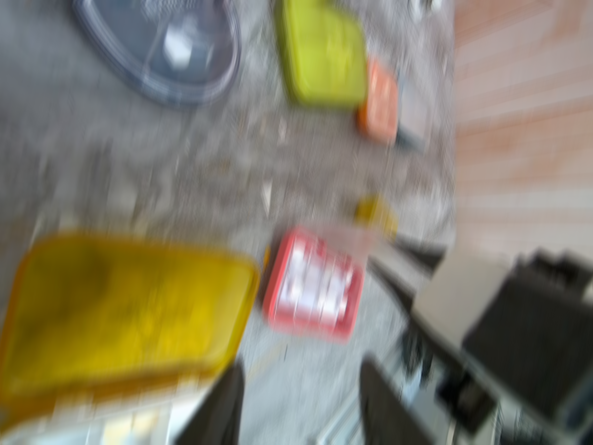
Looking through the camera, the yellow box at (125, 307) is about 12.4 centimeters away.
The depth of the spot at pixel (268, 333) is 18.9 centimeters.
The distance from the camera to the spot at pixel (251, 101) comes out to 17.4 centimeters.
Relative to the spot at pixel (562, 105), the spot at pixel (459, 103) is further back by 11.2 centimeters.
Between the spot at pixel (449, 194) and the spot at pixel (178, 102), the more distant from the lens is the spot at pixel (449, 194).
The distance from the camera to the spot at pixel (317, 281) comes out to 20.4 centimeters.
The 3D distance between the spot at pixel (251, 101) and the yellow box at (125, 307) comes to 13.8 centimeters.
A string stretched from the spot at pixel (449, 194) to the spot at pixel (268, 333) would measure 50.6 centimeters.
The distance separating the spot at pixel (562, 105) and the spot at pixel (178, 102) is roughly 71.7 centimeters.
